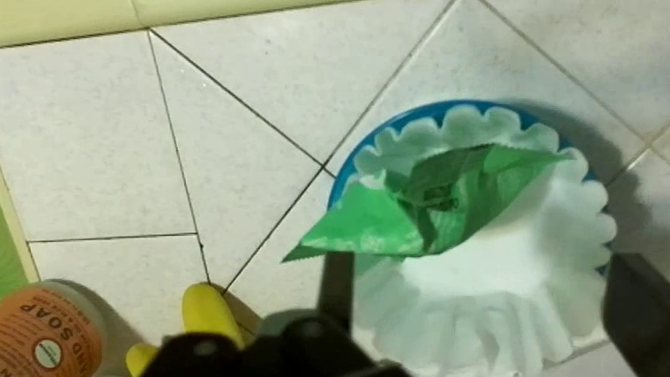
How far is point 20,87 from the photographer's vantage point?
1.147ft

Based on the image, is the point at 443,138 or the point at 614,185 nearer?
the point at 443,138

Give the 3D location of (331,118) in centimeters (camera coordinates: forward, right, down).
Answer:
(32.1, -0.2, -3.4)

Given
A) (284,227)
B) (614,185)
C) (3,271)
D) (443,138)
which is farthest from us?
(3,271)

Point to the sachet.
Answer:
(465, 197)

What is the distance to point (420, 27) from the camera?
0.973 ft

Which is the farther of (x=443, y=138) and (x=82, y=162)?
(x=82, y=162)

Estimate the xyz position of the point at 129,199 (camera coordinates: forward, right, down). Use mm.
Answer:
(362, -113, 7)

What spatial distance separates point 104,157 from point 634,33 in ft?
0.88

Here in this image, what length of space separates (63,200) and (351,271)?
0.27 m

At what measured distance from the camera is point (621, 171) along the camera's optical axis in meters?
0.30

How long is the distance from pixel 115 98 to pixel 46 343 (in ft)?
0.44

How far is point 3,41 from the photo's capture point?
0.34 meters

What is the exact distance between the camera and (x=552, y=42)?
28.7cm

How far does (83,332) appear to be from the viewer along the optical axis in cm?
36.9

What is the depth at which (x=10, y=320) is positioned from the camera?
342 mm

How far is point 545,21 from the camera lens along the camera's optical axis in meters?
0.28

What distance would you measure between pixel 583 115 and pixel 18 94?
0.29 metres
